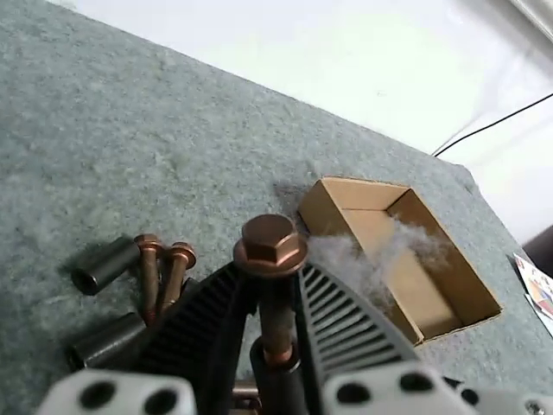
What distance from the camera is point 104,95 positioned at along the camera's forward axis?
1.039 feet

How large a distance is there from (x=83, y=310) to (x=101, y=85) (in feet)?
0.674

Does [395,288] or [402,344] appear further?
[395,288]

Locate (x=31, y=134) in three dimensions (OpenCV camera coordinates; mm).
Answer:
(-156, -47, 250)

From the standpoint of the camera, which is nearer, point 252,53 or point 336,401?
point 336,401

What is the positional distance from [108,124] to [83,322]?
16.2 cm

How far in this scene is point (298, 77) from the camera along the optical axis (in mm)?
505

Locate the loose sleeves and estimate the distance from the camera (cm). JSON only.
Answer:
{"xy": [106, 265], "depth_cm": 20.0}

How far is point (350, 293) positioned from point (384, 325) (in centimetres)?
1.4

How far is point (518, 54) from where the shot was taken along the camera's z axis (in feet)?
1.910

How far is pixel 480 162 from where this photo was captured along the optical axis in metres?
0.759

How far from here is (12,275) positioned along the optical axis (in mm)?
187

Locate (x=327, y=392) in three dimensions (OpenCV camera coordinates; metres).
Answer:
(0.010, 0.034, 0.073)

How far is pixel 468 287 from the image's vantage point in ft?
1.231

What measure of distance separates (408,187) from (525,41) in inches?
13.47

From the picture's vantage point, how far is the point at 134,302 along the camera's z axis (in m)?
0.211

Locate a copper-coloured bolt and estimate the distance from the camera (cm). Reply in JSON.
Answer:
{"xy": [270, 245], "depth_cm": 11.0}

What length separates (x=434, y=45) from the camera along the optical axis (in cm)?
52.9

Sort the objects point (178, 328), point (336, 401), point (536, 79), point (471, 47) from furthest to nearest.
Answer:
point (536, 79) > point (471, 47) > point (178, 328) > point (336, 401)
